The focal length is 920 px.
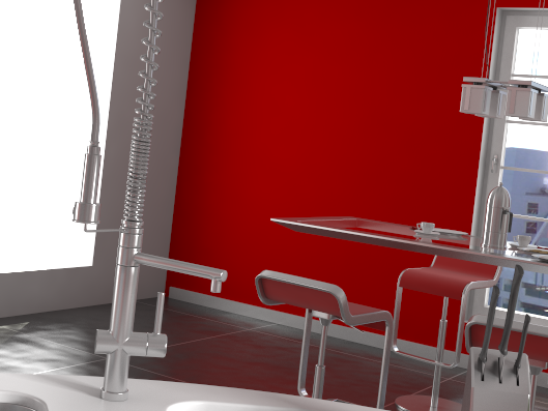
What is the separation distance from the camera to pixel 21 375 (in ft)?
5.52

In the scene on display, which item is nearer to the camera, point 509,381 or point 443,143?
point 509,381

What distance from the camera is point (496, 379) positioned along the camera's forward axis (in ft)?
4.81

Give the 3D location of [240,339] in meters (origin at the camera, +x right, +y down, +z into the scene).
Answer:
(-0.23, 0.90, 6.28)

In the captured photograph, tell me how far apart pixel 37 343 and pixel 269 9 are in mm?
3097

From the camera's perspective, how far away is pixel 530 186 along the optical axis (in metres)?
6.10

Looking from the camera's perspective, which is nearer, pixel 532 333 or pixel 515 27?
pixel 532 333

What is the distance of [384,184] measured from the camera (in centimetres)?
651

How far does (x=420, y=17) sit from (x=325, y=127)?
3.44 feet

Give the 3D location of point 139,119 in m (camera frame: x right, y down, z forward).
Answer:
(-0.23, -0.15, 1.57)

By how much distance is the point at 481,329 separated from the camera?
10.3ft

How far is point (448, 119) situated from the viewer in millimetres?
6261

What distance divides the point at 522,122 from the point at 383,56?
1077 millimetres

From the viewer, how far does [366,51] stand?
6.58 m

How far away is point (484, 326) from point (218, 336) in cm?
335

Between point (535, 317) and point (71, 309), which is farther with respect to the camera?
point (71, 309)

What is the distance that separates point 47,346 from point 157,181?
212 centimetres

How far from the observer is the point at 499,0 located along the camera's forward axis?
607 centimetres

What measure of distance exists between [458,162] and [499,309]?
1.01 m

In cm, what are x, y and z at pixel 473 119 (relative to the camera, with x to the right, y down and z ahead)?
(133, -58, 617)

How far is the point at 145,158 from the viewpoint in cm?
158

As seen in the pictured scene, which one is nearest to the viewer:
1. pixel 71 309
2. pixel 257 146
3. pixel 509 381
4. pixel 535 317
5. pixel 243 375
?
pixel 509 381

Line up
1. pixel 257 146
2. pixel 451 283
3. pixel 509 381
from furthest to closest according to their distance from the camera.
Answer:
pixel 257 146, pixel 451 283, pixel 509 381
